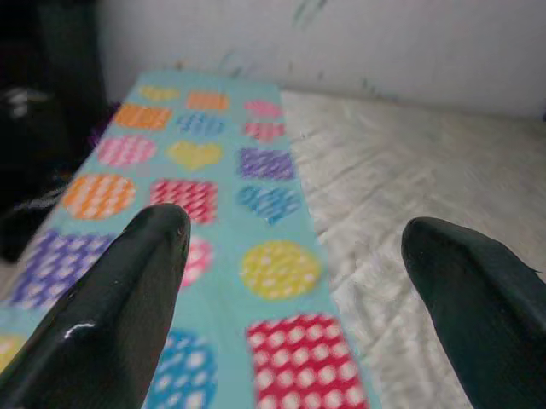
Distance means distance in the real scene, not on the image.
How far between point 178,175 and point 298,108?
22.29 inches

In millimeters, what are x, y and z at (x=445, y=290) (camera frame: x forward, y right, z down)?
(81, 39, 20)

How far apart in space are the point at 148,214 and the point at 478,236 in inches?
3.17

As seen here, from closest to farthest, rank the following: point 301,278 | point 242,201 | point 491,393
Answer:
point 491,393 < point 301,278 < point 242,201

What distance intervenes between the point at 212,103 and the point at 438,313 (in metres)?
1.037

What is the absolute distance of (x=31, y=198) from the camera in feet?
3.113

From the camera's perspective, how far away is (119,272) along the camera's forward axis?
0.065 metres

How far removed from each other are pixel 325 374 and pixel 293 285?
14.4cm

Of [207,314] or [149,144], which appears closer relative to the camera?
[207,314]

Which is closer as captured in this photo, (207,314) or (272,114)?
(207,314)

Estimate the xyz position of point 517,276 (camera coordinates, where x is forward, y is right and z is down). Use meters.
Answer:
(0.065, 0.045, 0.013)

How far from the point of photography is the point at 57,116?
938 millimetres

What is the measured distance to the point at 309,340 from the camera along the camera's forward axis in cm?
46.3

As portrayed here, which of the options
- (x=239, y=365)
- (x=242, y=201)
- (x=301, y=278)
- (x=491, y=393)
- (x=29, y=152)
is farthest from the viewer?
(x=29, y=152)

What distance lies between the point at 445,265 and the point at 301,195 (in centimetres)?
66.4

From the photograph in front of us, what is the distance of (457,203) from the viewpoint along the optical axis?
0.823 meters

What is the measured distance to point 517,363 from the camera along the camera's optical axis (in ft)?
0.194

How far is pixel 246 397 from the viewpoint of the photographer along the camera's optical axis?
1.290 feet

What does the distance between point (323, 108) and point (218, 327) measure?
2.992ft

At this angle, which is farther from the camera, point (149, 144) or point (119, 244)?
point (149, 144)

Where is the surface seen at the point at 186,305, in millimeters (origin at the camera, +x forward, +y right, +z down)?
(481, -125, 141)

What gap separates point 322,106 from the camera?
3.943ft

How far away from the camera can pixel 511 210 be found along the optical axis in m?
0.837
